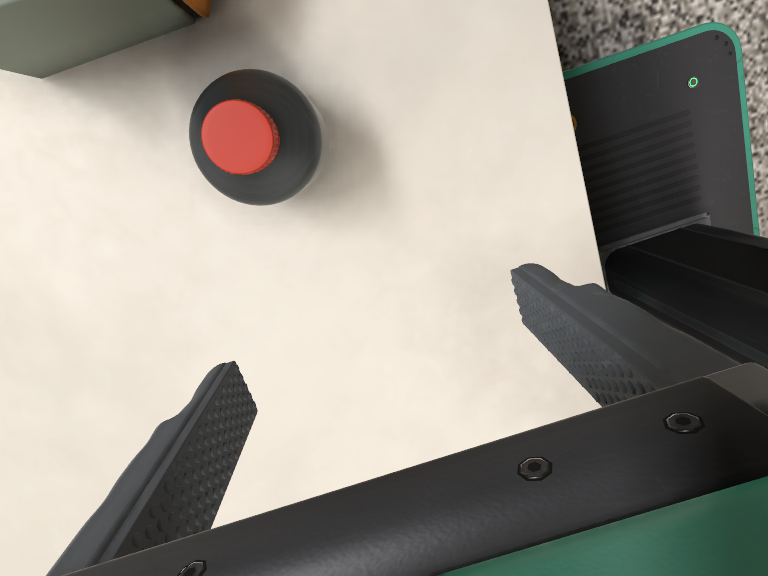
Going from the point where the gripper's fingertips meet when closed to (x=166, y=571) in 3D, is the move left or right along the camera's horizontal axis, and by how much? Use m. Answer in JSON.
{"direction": "left", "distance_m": 0.030}

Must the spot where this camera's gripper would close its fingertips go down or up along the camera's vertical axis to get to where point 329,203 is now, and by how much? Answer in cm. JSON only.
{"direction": "up", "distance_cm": 9.4}

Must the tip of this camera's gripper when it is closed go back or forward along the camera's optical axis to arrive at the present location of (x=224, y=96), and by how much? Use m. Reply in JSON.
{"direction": "forward", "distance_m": 0.102}

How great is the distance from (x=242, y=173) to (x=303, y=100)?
0.069 metres

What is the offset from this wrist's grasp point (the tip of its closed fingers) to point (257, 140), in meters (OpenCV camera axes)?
(-0.069, -0.103, 0.077)

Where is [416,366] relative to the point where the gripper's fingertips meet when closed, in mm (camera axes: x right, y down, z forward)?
(33, 54, 265)

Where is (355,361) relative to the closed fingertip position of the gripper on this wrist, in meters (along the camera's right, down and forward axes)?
(-0.025, 0.048, 0.261)

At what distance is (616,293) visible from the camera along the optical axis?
38.37 inches

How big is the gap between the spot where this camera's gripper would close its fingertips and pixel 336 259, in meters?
0.240

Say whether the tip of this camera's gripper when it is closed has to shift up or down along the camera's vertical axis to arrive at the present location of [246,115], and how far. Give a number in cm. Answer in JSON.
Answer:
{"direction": "up", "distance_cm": 11.6}

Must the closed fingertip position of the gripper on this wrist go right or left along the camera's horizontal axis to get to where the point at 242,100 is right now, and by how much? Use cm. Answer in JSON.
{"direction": "left", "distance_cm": 7.6}

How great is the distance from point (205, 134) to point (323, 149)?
0.090m

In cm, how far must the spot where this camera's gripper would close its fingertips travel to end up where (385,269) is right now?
24.0

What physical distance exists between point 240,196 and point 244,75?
0.242 feet

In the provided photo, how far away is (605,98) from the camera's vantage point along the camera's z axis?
0.913 meters

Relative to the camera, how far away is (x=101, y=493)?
470mm

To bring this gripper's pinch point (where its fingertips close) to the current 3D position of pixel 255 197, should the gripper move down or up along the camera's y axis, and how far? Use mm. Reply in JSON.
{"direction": "up", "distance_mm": 81}

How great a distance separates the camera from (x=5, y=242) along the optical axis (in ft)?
1.305

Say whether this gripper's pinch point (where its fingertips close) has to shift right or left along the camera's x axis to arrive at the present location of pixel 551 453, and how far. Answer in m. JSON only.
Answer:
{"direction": "right", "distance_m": 0.025}

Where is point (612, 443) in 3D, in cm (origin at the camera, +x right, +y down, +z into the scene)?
(3.1, 2.1, 6.4)
